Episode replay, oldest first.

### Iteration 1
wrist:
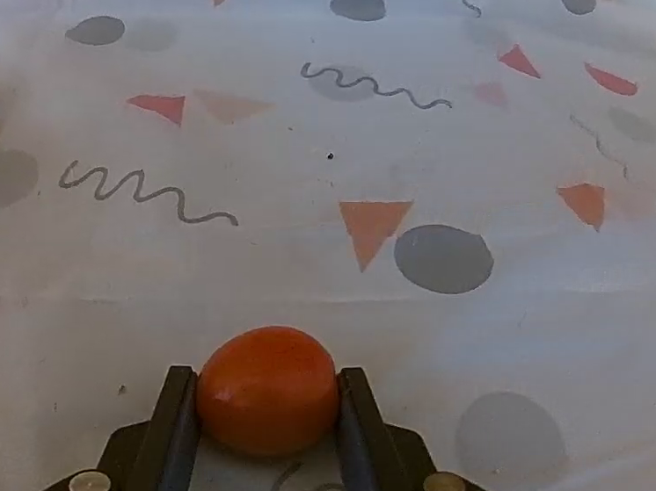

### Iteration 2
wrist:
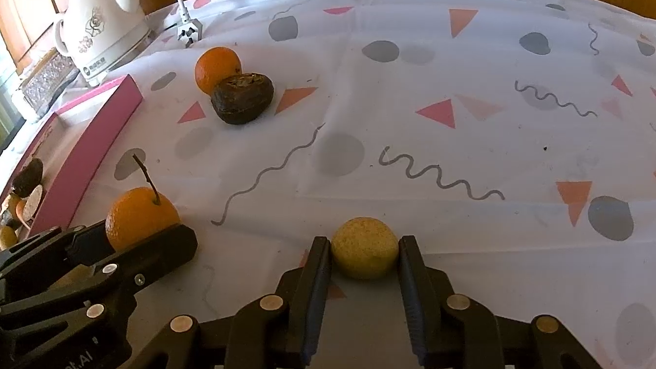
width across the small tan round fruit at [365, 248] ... 2.6 cm

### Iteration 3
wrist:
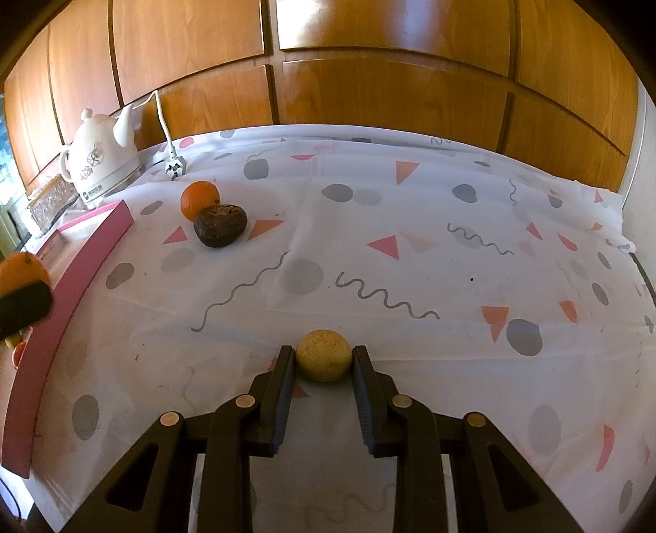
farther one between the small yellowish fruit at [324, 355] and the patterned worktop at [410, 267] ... the patterned worktop
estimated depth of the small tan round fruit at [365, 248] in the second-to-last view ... 10.8 cm
